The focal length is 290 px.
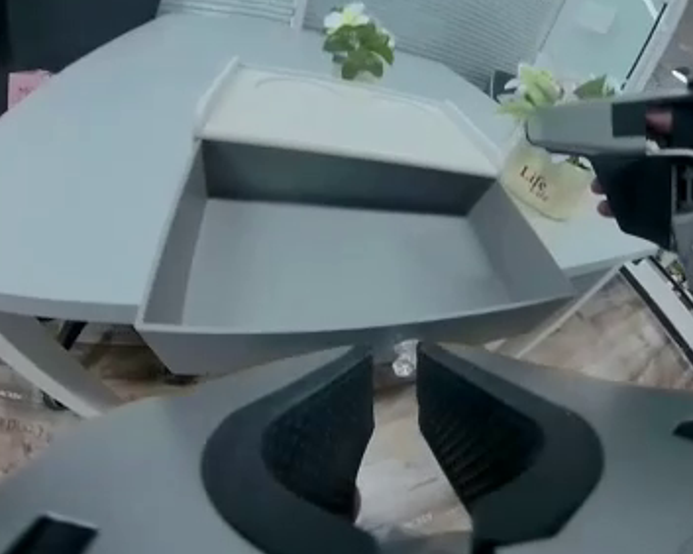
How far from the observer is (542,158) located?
0.289m

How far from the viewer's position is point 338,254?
21.3 centimetres

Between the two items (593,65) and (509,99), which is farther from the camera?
(593,65)

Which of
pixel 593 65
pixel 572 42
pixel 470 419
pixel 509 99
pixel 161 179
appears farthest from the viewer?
pixel 593 65

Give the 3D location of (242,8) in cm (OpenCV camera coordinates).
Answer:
(-36.3, -80.0, 67.1)

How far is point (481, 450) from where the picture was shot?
8.2 cm

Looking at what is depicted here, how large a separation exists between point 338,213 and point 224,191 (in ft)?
0.290

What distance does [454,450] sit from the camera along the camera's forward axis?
0.098m

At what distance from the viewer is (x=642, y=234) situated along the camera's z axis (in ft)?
0.479

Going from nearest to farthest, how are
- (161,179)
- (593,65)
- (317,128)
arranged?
(317,128)
(161,179)
(593,65)

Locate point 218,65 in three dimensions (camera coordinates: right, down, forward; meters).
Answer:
(-0.234, -0.345, 0.412)

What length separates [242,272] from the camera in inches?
7.41

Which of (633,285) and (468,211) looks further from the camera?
(633,285)

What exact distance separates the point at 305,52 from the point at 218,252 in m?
0.621

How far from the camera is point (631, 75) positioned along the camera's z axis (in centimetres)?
108.8

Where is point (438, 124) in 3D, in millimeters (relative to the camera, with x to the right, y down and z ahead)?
(90, -149, 255)

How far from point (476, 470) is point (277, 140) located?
0.639ft

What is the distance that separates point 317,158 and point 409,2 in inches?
41.01

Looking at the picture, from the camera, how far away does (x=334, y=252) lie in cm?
21.4

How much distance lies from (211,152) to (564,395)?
21.4cm

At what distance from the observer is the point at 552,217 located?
1.079 feet

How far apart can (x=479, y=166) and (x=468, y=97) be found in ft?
1.971
